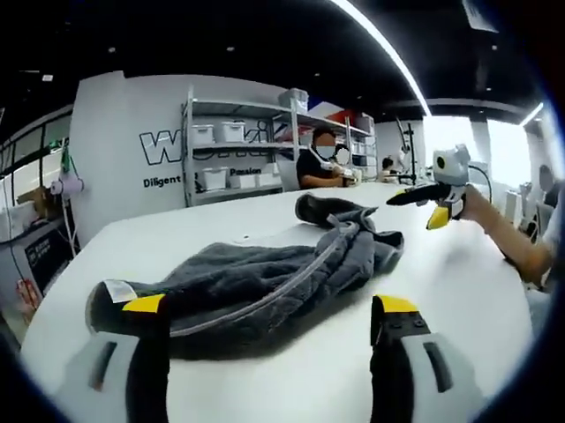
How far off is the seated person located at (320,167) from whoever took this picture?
5.1 ft

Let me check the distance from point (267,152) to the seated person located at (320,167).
5.6 ft

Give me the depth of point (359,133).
13.2 ft

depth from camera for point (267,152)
10.0 ft

